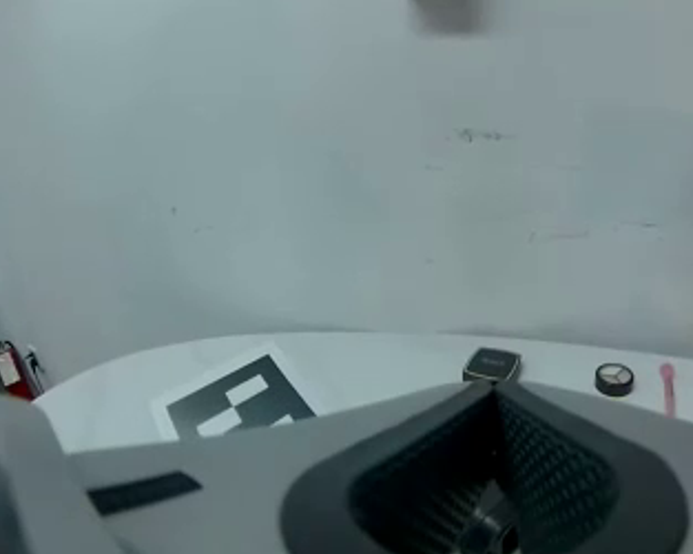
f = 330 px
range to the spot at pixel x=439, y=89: 40.6 cm
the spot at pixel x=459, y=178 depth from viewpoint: 43.7 cm
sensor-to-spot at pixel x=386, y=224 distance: 50.8 cm
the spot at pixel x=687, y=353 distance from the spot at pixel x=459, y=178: 50.1 cm
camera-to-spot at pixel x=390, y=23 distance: 40.1 cm
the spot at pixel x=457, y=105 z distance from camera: 40.3 cm
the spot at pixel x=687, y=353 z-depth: 37.3 cm
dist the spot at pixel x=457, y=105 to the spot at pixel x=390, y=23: 16.0 cm
